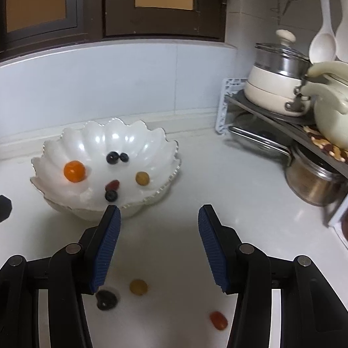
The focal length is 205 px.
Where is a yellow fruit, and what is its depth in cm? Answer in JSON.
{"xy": [138, 287], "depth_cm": 21.0}
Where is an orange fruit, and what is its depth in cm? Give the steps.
Position in the image: (74, 171)
Edges: (71, 161), (78, 182)
Apparent size = √((78 − 71)² + (182 − 161)²) = 22 px
Actual size ≈ 4.2 cm
Depth = focal length × actual size ÷ apparent size = 205 × 4.2 ÷ 22 = 39.1 cm
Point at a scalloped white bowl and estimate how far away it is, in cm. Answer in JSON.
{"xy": [77, 139], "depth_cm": 43.9}
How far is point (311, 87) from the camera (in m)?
0.277
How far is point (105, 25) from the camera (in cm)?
42.8
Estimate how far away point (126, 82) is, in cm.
46.4
